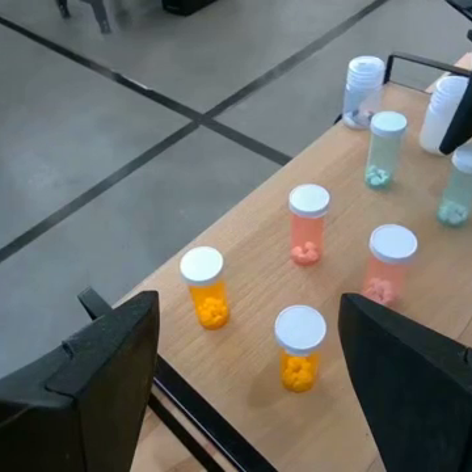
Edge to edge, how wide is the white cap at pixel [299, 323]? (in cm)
2.7

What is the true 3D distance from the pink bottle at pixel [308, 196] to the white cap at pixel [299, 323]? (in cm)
9.7

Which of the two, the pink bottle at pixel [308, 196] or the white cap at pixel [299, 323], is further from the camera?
pink bottle

